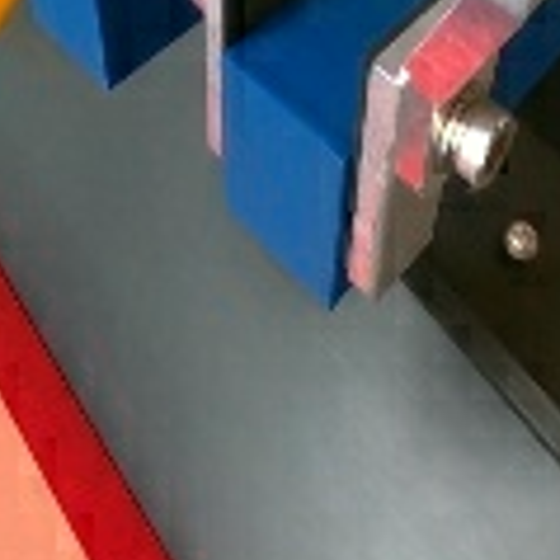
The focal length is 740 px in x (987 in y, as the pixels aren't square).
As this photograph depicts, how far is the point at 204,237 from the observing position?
304 millimetres

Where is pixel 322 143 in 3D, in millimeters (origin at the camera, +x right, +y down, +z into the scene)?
(8, -18, 134)

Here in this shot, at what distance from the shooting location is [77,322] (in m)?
0.322

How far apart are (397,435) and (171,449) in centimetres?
9.1

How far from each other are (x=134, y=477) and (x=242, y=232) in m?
0.086

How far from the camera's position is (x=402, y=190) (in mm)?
129

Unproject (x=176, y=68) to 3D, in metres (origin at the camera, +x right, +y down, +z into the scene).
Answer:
(-0.045, -0.070, 0.327)

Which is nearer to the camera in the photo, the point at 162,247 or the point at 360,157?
the point at 360,157

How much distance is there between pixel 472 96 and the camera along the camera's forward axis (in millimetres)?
118

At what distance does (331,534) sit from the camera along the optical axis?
0.847 feet

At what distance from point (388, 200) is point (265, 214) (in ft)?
0.113

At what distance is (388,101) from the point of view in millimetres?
117

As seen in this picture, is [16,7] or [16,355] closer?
[16,355]

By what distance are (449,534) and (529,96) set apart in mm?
112

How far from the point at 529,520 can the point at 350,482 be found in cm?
6.1

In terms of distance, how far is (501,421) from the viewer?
0.798ft

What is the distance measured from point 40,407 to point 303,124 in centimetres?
18.2

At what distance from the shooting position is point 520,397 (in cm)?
19.7

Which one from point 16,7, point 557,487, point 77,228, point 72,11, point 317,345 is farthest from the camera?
point 16,7

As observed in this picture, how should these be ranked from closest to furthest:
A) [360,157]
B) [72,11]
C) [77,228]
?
[360,157]
[72,11]
[77,228]

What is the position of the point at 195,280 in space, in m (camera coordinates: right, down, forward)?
(-0.035, 0.000, 0.302)

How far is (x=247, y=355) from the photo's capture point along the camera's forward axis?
0.286 metres
